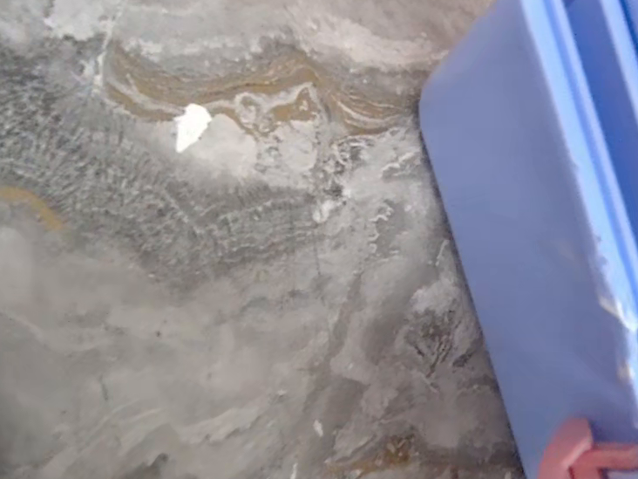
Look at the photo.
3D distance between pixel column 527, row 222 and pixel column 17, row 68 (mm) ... 120
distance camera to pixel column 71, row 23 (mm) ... 163
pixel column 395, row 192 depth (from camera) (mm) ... 180
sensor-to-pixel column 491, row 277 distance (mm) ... 157
